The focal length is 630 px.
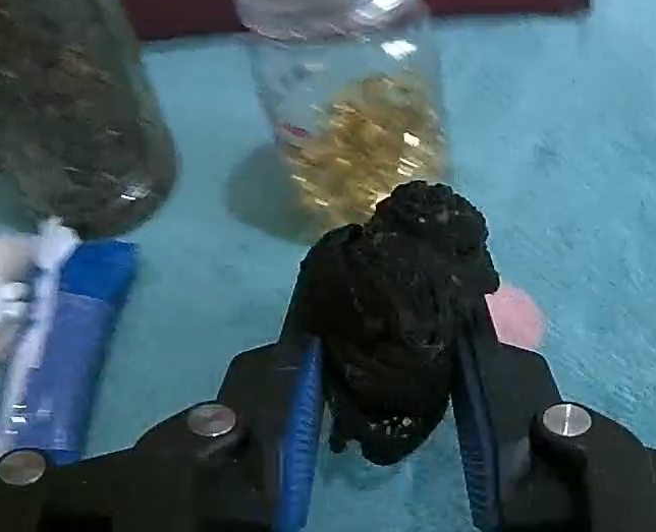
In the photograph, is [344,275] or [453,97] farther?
[453,97]

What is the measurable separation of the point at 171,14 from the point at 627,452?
0.241 metres

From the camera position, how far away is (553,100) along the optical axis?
0.187 meters

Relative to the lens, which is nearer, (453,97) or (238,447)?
(238,447)

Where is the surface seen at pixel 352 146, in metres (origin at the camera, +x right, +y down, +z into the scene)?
(0.006, -0.027, 0.141)

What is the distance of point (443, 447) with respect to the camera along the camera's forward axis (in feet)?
0.418

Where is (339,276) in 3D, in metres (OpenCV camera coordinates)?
(0.002, 0.002, 0.104)

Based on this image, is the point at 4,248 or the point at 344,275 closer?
the point at 344,275

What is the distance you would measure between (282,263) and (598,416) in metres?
0.104

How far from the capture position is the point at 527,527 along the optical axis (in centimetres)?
6.8

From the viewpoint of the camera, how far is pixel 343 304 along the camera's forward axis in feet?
0.334

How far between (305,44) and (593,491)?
0.319ft

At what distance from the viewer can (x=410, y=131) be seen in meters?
0.142

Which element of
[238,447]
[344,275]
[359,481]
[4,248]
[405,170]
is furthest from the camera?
[4,248]

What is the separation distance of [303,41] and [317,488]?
3.65 inches

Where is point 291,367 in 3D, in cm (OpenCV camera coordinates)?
(-0.6, 1.6, 9.6)

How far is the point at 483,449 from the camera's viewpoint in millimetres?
80

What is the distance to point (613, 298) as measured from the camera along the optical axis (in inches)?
5.44

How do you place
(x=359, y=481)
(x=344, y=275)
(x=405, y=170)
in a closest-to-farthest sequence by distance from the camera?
(x=344, y=275)
(x=359, y=481)
(x=405, y=170)

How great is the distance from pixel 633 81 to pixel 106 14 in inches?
6.54

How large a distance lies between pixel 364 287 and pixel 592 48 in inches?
6.08

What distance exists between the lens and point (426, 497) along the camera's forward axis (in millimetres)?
121

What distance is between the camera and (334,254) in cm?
10.6
